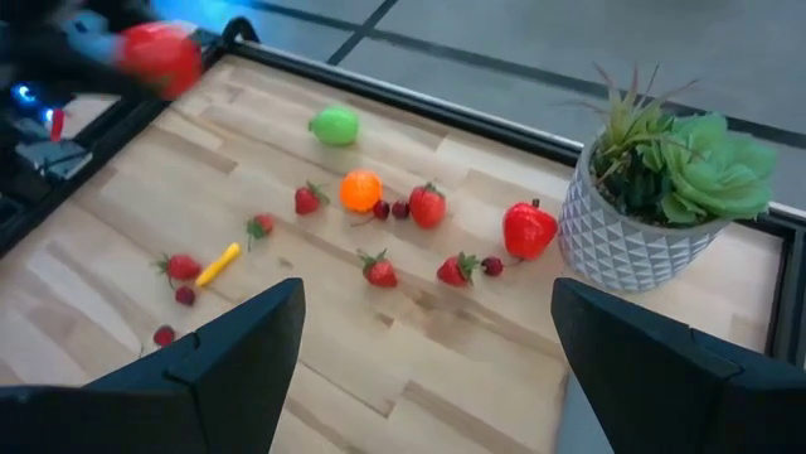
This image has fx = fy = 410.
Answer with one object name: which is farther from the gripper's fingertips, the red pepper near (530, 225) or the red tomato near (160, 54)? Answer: the red pepper
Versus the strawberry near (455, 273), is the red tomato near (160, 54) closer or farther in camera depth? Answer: closer
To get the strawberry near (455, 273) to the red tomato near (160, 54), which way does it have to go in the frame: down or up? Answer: up
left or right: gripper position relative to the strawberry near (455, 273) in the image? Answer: left
